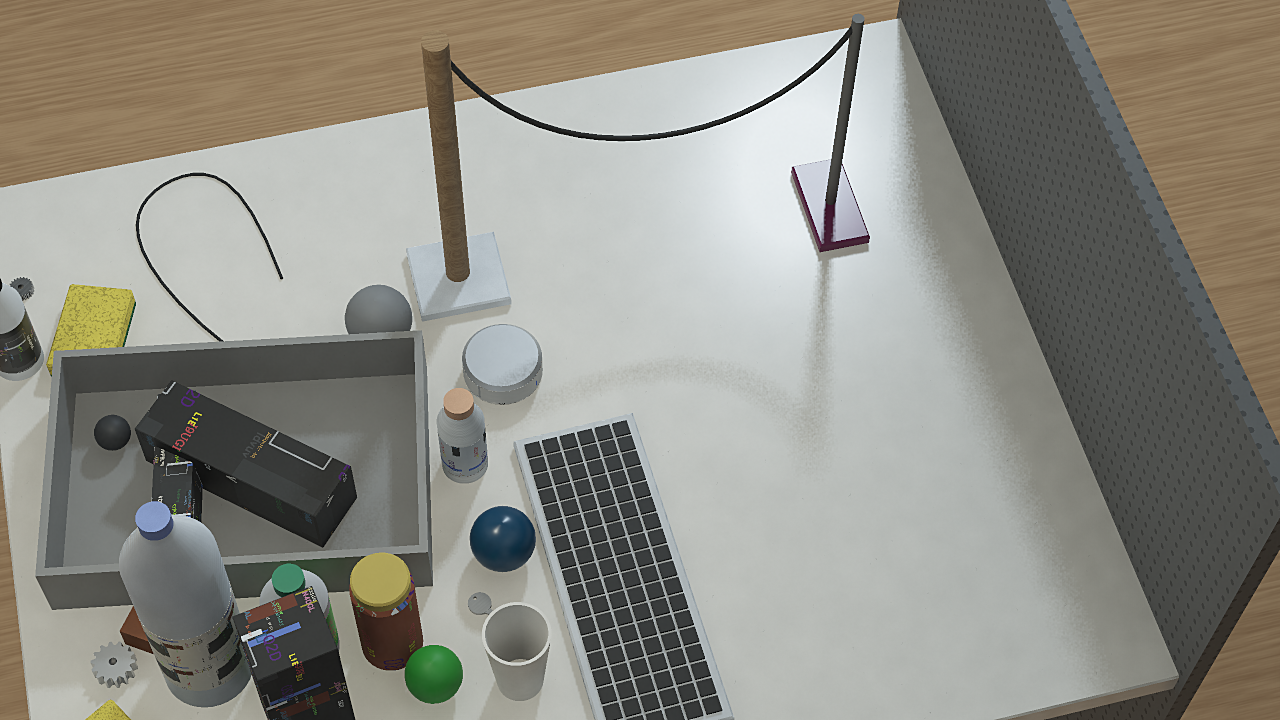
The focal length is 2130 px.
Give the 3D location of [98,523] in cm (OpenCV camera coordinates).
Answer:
(-55.4, 16.7, 217.5)

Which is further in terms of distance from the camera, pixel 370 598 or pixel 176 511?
pixel 176 511

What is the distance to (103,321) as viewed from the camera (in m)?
2.279

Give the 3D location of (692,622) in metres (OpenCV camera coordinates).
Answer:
(0.052, 0.260, 2.110)

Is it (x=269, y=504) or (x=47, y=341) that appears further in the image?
(x=47, y=341)

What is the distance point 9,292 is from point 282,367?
11.31 inches

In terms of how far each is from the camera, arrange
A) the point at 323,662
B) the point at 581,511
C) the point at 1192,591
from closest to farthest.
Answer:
the point at 323,662, the point at 1192,591, the point at 581,511

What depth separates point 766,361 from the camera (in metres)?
2.296

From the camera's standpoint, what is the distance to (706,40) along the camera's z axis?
11.217 feet

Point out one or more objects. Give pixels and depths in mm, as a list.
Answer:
- jar (385, 610): 1981 mm
- cup (517, 643): 2076 mm

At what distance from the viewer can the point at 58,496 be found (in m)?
2.145

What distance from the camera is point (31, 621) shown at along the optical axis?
2.118 m

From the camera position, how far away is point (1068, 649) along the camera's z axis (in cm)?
211.9

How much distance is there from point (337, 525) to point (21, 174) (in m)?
1.333

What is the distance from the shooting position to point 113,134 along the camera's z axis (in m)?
3.298

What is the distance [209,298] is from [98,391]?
16.1cm

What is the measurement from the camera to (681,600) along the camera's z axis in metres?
2.123

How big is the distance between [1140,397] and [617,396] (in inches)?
21.69
